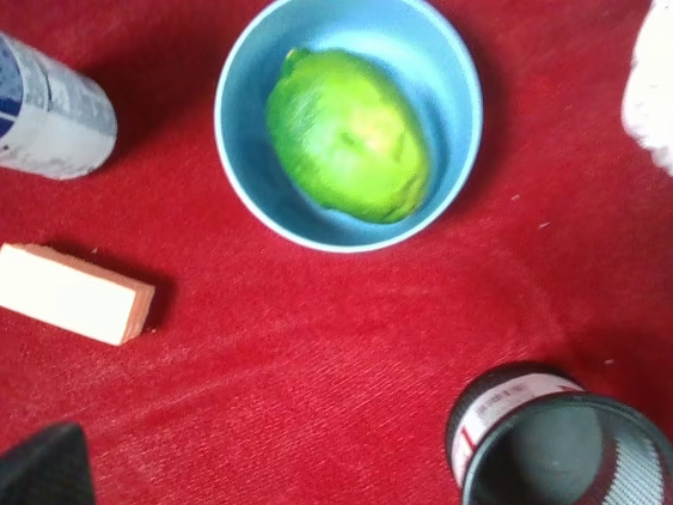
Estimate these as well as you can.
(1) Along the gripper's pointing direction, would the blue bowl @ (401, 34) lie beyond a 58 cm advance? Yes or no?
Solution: No
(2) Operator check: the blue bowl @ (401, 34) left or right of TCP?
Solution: Right
